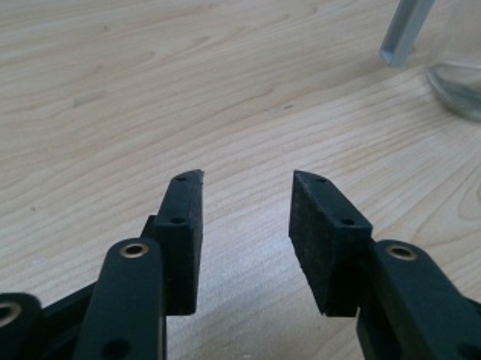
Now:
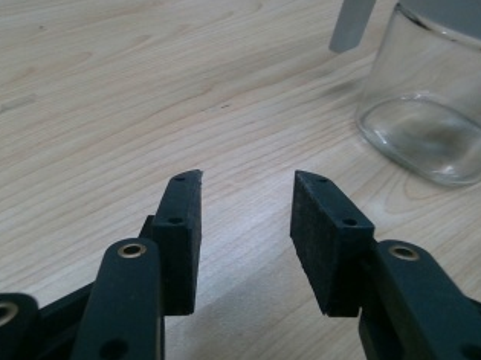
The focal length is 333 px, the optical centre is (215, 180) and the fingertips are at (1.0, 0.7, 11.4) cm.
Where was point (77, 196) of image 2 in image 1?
[149, 190]
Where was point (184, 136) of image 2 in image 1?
[249, 134]
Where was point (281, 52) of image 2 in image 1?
[341, 55]
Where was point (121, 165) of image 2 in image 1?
[190, 161]
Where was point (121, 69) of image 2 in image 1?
[183, 68]
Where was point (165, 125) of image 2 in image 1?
[230, 124]
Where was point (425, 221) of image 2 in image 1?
out of view
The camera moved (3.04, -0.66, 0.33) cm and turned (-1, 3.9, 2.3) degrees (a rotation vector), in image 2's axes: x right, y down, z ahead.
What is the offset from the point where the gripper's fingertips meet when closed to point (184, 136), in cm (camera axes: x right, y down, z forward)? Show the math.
Same point in image 1: (249, 134)
Lens distortion: small
With the camera's turn undone = (249, 134) rotated by (1, -3.9, -2.3) degrees = (224, 127)
Disparity in x = 224 - 184 = 40 px
Pixels from centre = 224 - 215 = 9 px
Depth = (focal length · move right - pixels from centre · move ahead) / disparity = (333 · 3.04 - 9 · 0.33) / 40 = (1012.32 - 2.97) / 40 = 1009.35 / 40 = 25.2 cm
Right of the camera = (x - centre x) · depth / focal length = (184 - 215) · 25.2 / 333 = -2.3 cm
Down from the camera = (y - centre y) · depth / focal length = (136 - 180) · 25.2 / 333 = -3.3 cm
From the fingertips = (right, down, depth) - fingertips = (-2.3, -3.3, 25.2) - (1.0, 0.7, 11.4) = (-3.3, -4.0, 13.8) cm
Between the fingers? no
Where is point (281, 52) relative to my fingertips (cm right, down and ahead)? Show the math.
Same point in image 1: (341, 55)
Lens distortion: small
With the camera's turn undone = (341, 55) rotated by (1, -3.9, -2.3) degrees = (311, 47)
Disparity in x = 311 - 281 = 30 px
Pixels from centre = 311 - 215 = 96 px
Depth = (focal length · move right - pixels from centre · move ahead) / disparity = (333 · 3.04 - 96 · 0.33) / 30 = (1012.32 - 31.68) / 30 = 980.64 / 30 = 32.7 cm
Right of the camera = (x - centre x) · depth / focal length = (281 - 215) · 32.7 / 333 = 6.5 cm
Down from the camera = (y - centre y) · depth / focal length = (52 - 180) · 32.7 / 333 = -12.6 cm
From the fingertips = (right, down, depth) - fingertips = (6.5, -12.6, 32.7) - (1.0, 0.7, 11.4) = (5.5, -13.3, 21.3) cm
Between the fingers? no
